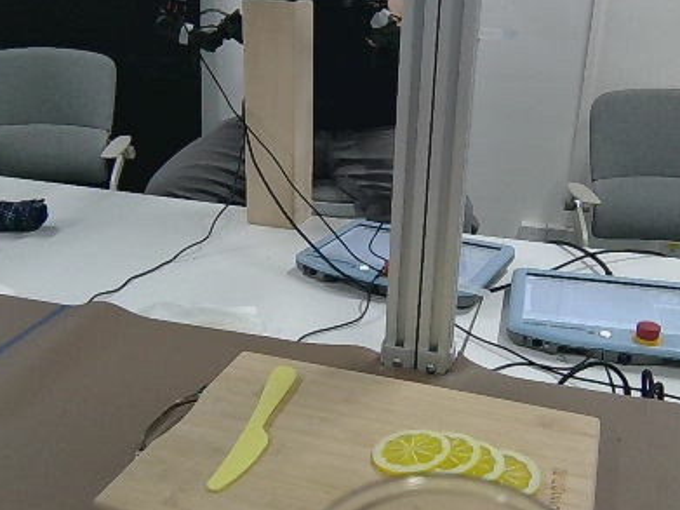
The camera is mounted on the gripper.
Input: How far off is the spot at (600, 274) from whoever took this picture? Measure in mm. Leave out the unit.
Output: 1254
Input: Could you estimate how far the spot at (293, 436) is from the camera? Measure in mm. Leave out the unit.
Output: 637
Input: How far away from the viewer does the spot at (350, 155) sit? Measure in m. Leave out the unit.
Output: 1.721
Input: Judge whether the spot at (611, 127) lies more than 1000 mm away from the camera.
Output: yes
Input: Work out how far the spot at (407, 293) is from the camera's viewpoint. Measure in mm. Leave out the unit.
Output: 731
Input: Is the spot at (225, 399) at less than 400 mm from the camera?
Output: no
